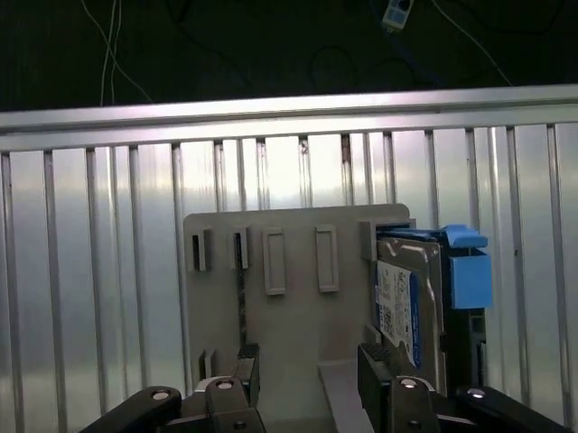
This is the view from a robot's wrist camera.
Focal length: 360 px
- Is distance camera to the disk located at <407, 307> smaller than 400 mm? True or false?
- true
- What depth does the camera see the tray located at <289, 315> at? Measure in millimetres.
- 325 mm
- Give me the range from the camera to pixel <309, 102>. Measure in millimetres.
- 333 mm
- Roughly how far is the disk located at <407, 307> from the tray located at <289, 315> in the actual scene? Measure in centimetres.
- 12.7 cm
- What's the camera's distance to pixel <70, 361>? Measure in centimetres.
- 32.9 cm
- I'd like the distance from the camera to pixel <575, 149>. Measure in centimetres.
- 33.9 cm
